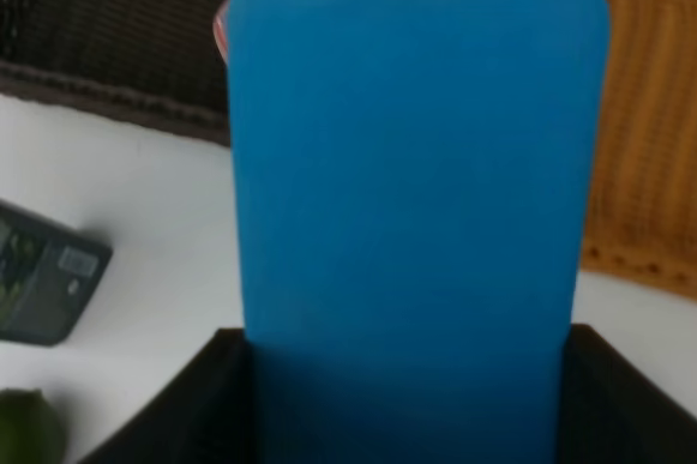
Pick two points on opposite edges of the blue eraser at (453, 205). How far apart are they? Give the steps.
Actual span ~ 4.9 cm
Endpoints: (236, 205), (584, 205)
Span in the image = 584 - 236 = 348 px
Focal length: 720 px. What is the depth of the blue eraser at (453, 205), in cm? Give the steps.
Distance from the camera = focal length * actual span / span in the image = 720 * 4.9 / 348 = 10.1 cm
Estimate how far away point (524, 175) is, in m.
0.098
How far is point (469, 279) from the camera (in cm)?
10.3
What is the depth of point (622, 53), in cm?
39.6
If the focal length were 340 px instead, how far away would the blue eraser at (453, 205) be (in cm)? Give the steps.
Distance from the camera = focal length * actual span / span in the image = 340 * 4.9 / 348 = 4.8 cm
